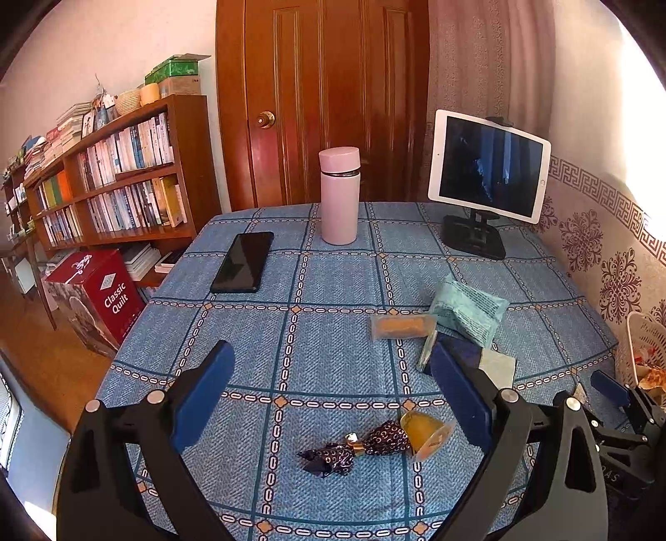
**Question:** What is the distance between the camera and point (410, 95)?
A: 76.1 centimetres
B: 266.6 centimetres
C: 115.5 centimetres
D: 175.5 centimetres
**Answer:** A

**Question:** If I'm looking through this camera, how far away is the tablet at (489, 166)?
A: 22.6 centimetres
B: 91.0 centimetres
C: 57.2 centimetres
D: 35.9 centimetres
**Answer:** D

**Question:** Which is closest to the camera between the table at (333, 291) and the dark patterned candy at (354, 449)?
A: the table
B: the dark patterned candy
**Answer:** B

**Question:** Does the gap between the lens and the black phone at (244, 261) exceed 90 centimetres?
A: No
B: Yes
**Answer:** A

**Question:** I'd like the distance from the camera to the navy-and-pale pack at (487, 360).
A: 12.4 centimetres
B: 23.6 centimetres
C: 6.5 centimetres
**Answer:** B

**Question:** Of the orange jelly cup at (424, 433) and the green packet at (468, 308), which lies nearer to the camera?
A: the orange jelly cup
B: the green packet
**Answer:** A

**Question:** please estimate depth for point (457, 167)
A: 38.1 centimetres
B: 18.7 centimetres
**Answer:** A

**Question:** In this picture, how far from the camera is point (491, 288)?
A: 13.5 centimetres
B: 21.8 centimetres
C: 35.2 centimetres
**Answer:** C

